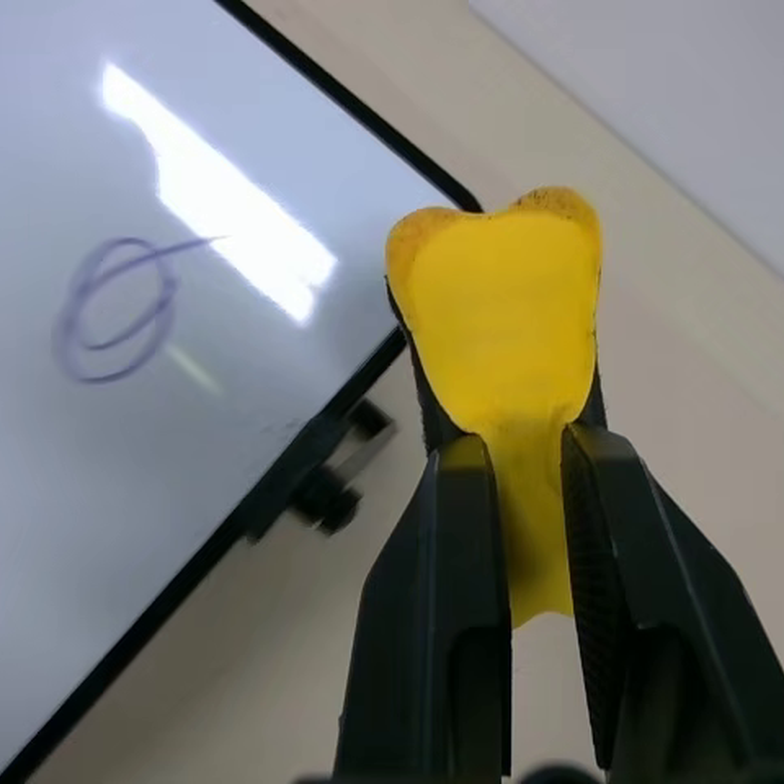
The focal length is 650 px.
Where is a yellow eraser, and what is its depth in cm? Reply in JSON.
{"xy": [503, 312], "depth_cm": 11.0}
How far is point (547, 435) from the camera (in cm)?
10.2
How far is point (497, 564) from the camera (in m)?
0.07
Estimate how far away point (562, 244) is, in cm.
11.8
